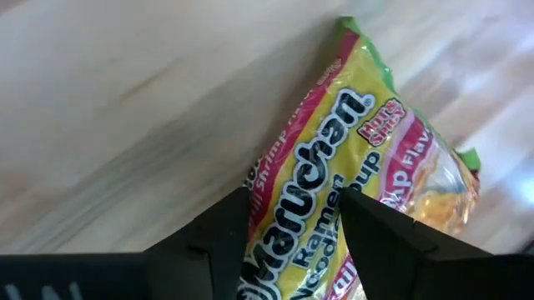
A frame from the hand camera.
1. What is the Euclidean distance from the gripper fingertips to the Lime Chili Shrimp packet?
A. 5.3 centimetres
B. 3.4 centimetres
B
